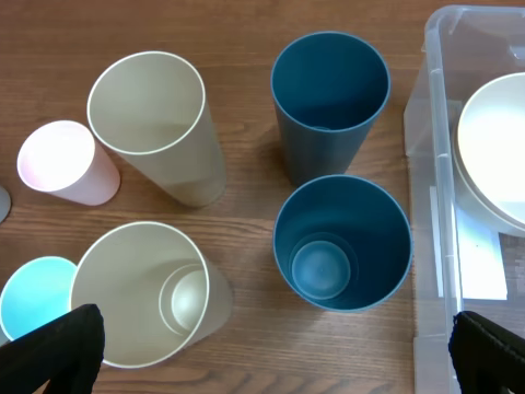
How far is it from the fingertips to the pale pinkish cup @ (x=66, y=167) (inches)?
14.0 in
How far would the fingers have to move in a straight line to touch the light blue cup @ (x=34, y=300) (inches)?
13.5 in
